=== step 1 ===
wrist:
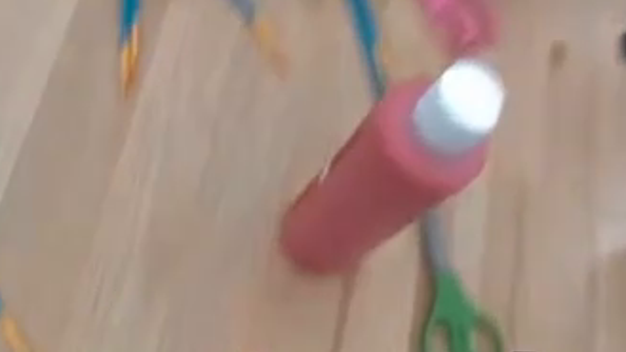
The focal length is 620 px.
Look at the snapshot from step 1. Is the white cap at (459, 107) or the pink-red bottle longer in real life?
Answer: pink-red bottle
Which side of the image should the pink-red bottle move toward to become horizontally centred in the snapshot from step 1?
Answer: left
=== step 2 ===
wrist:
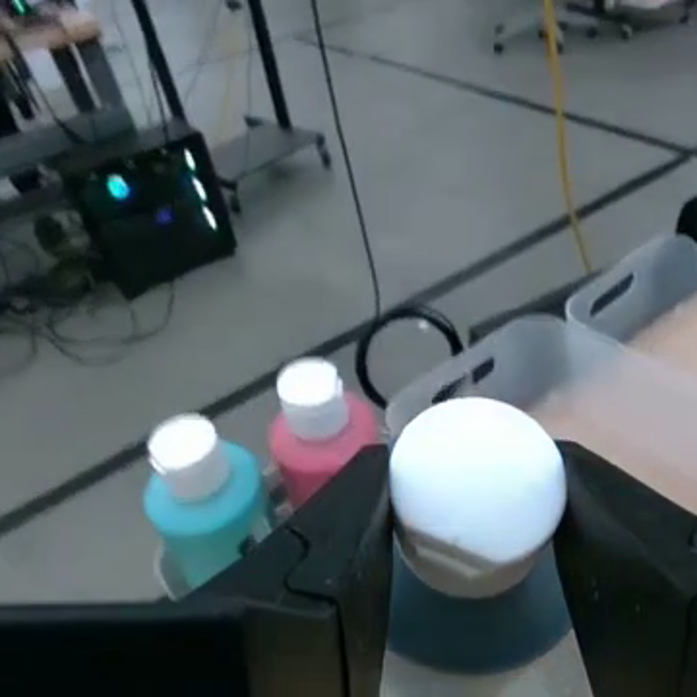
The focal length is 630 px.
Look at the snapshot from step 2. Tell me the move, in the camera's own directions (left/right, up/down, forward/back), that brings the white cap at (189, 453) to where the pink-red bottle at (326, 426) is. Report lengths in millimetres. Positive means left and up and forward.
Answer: [-51, 8, 24]
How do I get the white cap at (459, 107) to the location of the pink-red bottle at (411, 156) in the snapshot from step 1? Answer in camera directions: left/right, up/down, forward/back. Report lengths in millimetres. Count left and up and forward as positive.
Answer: [15, -15, 16]
